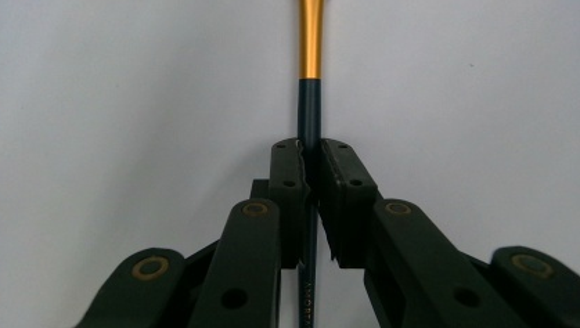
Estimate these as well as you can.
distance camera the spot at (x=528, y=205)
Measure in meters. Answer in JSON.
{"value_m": 0.116}

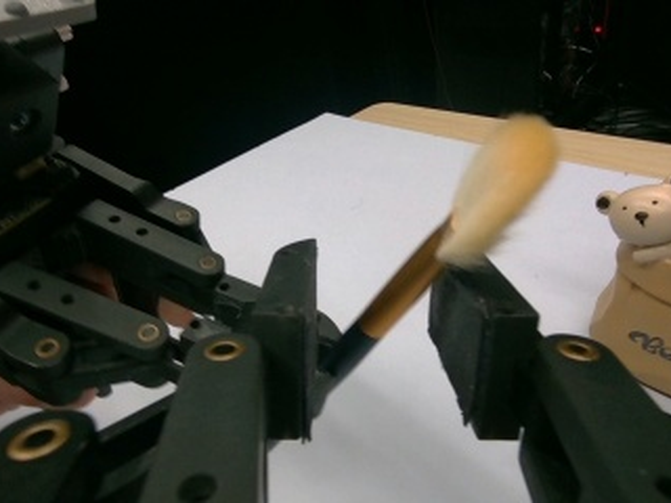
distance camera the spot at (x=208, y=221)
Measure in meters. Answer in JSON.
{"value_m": 0.465}

